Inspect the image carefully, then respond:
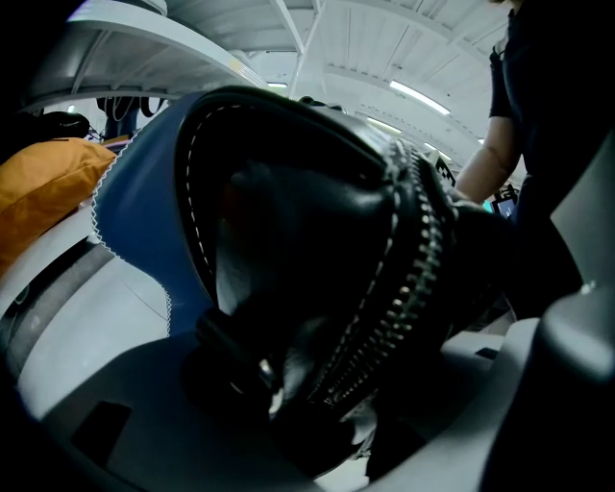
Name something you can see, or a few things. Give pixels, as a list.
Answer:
- bag [316, 269]
- blue seat [144, 222]

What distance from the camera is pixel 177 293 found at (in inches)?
9.27

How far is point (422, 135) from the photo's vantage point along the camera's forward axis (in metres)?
3.248

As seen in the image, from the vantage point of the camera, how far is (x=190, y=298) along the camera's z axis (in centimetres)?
25.3
